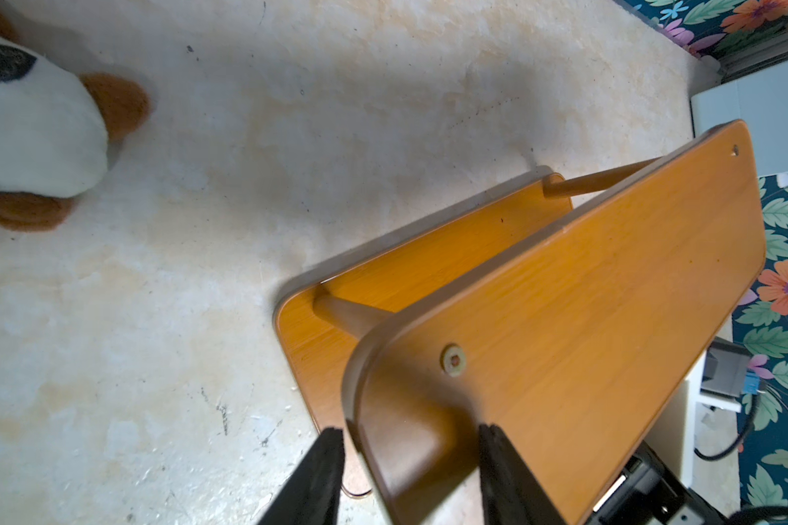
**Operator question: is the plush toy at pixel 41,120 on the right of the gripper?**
No.

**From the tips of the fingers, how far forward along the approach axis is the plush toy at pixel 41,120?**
0.080 m.

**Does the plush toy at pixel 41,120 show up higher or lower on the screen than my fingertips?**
Higher.

